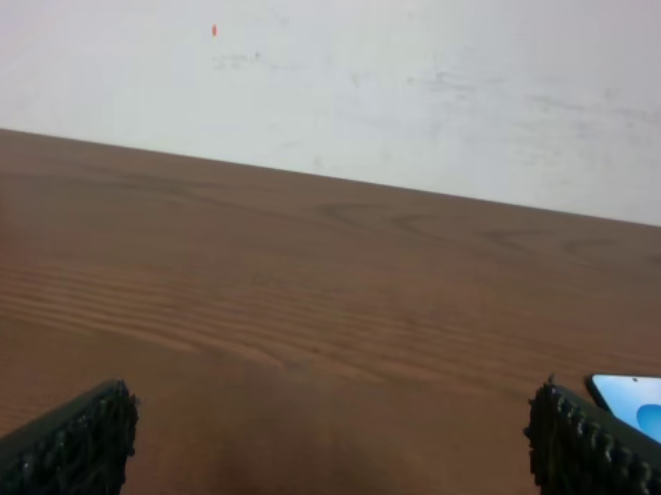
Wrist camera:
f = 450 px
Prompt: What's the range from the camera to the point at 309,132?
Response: 23.2 in, roughly.

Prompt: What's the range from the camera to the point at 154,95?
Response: 22.9 in, roughly.

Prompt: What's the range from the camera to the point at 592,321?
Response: 16.0 in, roughly.

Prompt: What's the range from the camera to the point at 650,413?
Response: 12.1 in, roughly.

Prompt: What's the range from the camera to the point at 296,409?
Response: 11.4 in, roughly.

